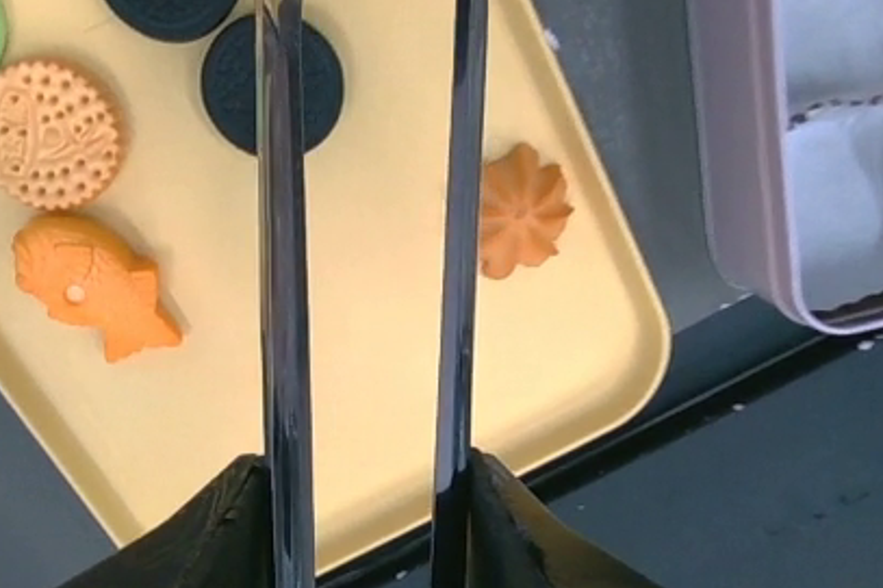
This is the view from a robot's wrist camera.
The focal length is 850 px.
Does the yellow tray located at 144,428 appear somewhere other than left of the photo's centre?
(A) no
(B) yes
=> A
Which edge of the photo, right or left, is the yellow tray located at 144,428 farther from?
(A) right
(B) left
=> A
